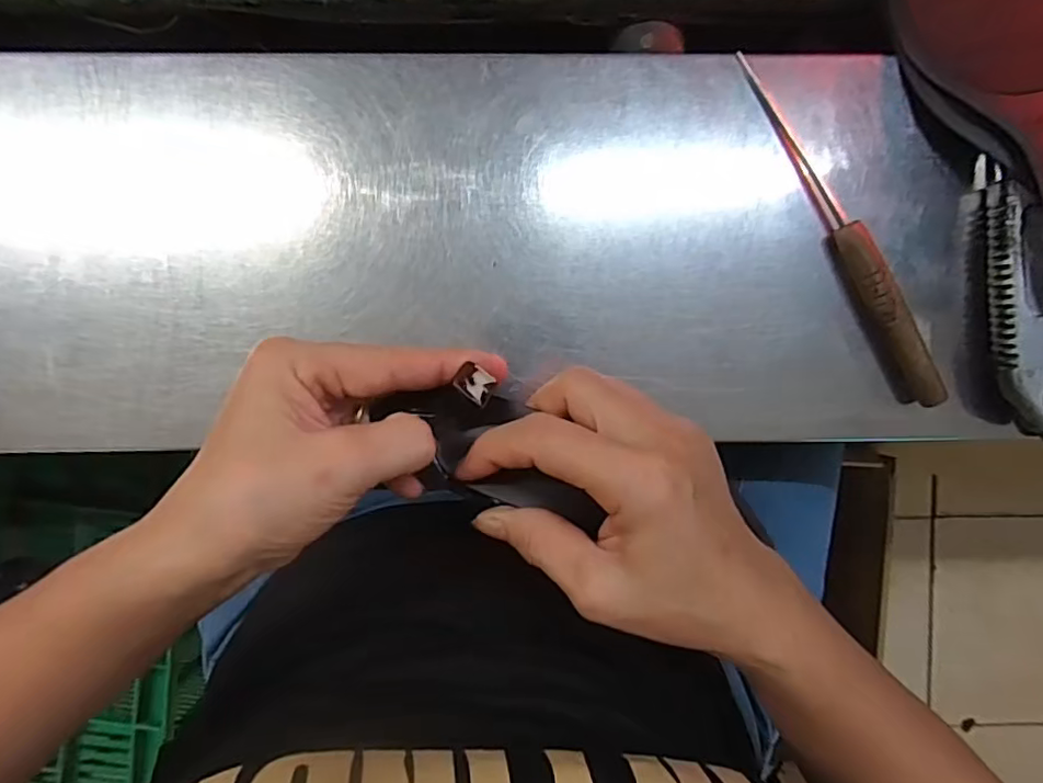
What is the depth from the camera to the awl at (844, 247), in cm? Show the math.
Opposite edges: (739, 50), (910, 402)
True span across the line of sight ≈ 19.6 cm
Span in pixels = √((910 − 739)² + (402 − 50)²) = 391 px
Focal length ≈ 610 px
Distance from the camera = focal length × true span ÷ span in pixels = 610 × 19.6 ÷ 391 = 30.6 cm
